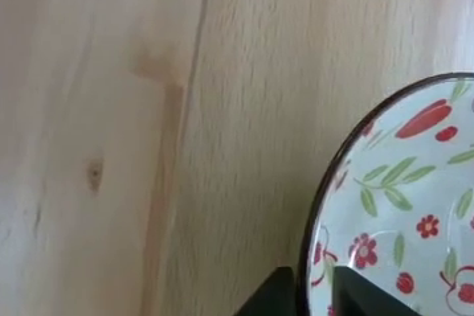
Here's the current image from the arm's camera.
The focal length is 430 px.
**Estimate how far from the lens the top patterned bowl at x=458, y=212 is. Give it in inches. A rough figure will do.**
About 6 inches from the camera.

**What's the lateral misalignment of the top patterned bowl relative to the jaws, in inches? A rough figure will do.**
2 inches right, approximately.

